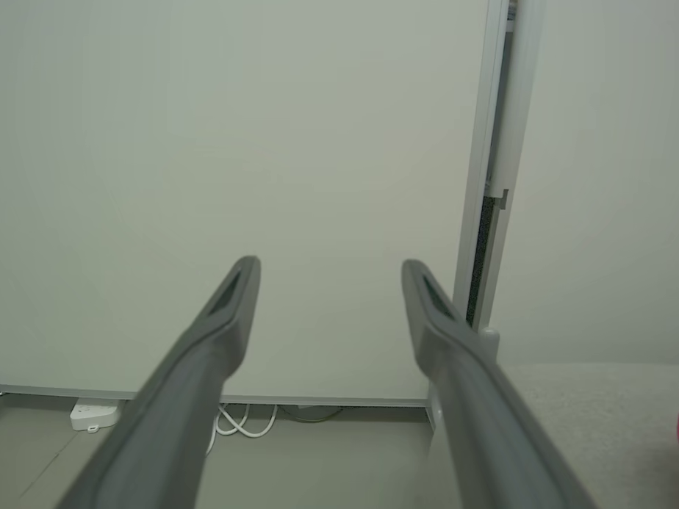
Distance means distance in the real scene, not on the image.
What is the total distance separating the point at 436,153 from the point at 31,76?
0.638m

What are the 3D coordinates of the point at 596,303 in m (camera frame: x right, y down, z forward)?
(0.471, 0.091, 0.657)

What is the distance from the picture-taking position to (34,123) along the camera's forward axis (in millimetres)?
546

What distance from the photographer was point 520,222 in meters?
0.606

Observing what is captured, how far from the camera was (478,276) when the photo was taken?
2.125 feet

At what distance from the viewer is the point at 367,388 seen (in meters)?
0.718

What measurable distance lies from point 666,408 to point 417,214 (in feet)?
1.267

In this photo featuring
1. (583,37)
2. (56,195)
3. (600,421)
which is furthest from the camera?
(56,195)

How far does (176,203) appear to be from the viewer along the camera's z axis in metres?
0.590

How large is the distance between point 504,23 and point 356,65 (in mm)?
216

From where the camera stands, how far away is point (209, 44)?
51.0cm

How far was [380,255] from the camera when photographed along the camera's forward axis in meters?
0.621

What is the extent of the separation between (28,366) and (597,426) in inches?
37.57

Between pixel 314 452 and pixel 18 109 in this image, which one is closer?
pixel 18 109

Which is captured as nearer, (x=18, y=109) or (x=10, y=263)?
(x=18, y=109)

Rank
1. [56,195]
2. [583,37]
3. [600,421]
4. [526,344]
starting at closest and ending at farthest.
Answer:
[600,421]
[583,37]
[56,195]
[526,344]

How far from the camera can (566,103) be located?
0.537m

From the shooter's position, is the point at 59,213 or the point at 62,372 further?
the point at 62,372

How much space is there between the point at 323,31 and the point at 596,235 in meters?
0.553

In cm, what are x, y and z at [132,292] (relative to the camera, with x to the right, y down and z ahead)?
(-37.9, 7.0, 64.6)

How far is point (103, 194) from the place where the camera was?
0.585m

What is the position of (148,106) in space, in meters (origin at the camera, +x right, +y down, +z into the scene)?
(-0.295, -0.229, 0.539)

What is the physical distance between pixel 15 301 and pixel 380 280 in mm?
692
